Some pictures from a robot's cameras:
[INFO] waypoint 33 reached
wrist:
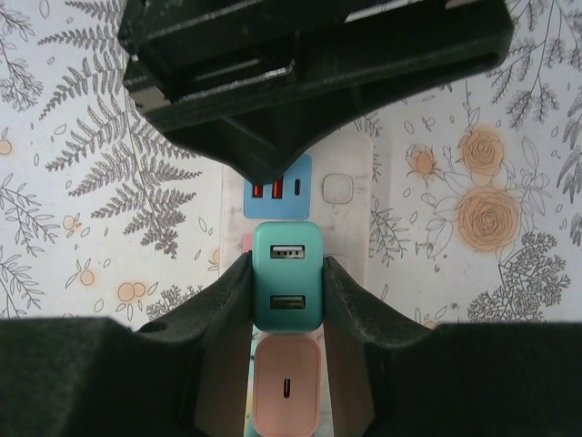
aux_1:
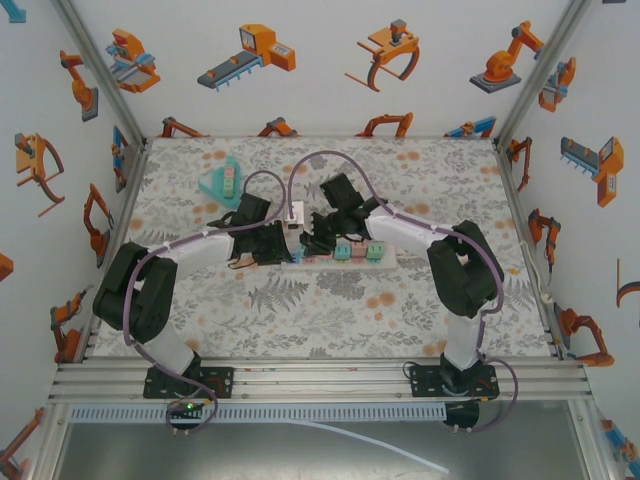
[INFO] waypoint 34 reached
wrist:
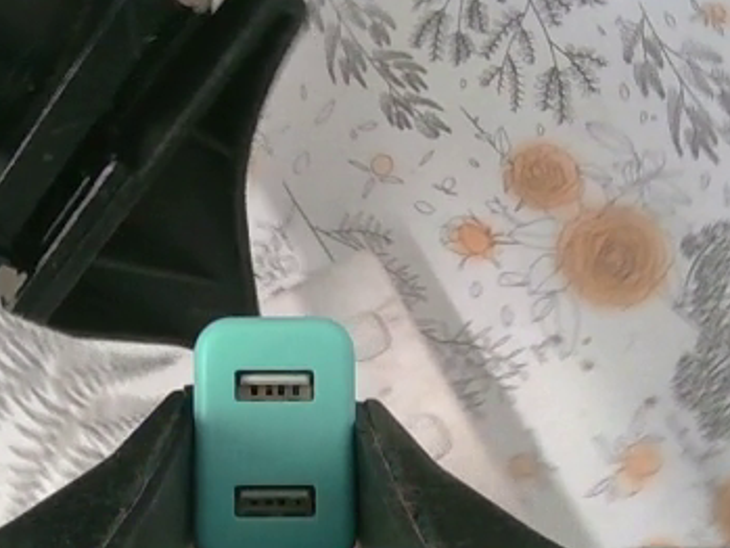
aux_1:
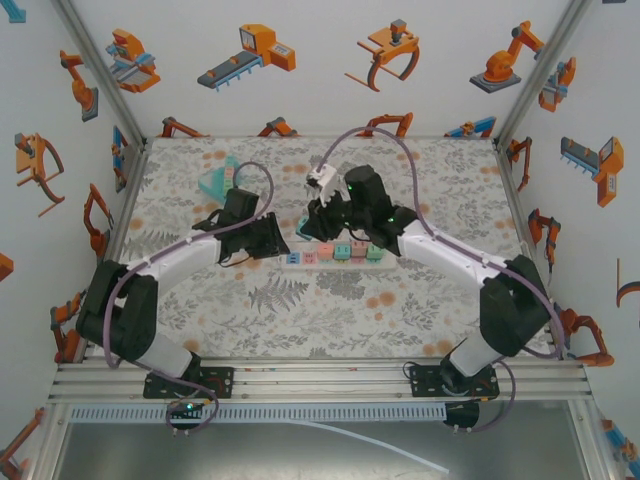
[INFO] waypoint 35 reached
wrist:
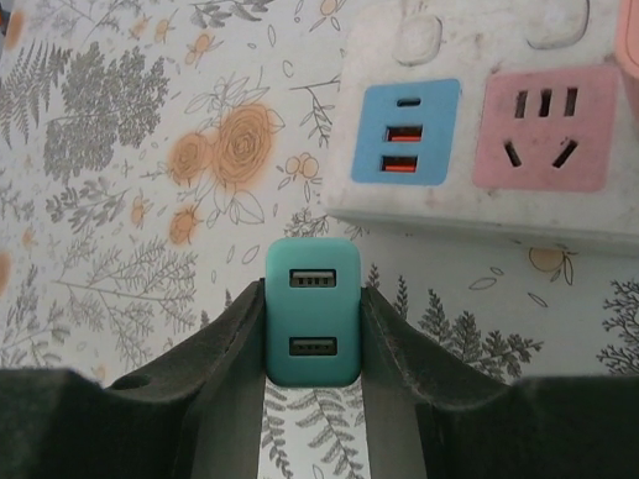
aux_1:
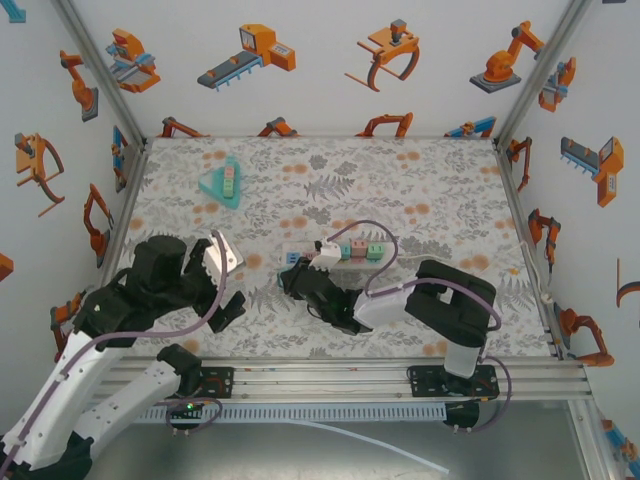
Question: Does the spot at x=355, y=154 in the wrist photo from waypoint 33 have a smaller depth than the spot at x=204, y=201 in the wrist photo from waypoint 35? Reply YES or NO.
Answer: YES

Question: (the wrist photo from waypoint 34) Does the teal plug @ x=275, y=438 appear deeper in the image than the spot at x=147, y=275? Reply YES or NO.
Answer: NO

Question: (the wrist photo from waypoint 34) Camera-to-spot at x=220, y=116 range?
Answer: About 18.9 centimetres

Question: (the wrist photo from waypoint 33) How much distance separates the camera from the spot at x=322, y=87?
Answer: About 9.3 centimetres

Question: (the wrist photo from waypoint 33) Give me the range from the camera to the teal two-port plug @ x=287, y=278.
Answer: About 12.8 centimetres

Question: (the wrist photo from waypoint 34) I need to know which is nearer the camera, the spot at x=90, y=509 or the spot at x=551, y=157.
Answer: The spot at x=90, y=509

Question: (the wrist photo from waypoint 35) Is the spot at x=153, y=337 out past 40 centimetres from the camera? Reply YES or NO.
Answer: NO

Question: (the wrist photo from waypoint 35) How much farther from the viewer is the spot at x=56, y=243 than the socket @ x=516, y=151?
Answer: About 21.5 centimetres

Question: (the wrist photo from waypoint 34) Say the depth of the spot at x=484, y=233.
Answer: About 33.6 centimetres

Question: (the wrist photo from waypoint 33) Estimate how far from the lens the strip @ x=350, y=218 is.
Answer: About 18.6 centimetres

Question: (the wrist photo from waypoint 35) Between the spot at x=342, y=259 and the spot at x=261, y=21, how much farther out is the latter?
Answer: About 12.0 centimetres

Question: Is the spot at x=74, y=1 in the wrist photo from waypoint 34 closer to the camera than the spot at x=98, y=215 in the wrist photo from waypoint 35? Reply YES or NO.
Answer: YES

